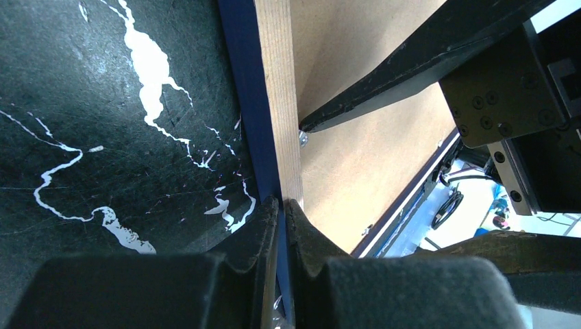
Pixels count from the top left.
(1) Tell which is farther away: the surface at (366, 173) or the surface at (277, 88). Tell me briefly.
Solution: the surface at (366, 173)
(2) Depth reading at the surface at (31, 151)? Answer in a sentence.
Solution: That's 3 inches.
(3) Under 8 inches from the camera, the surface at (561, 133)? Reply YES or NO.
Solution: YES.
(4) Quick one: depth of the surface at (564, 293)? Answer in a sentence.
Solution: It's roughly 4 inches from the lens.
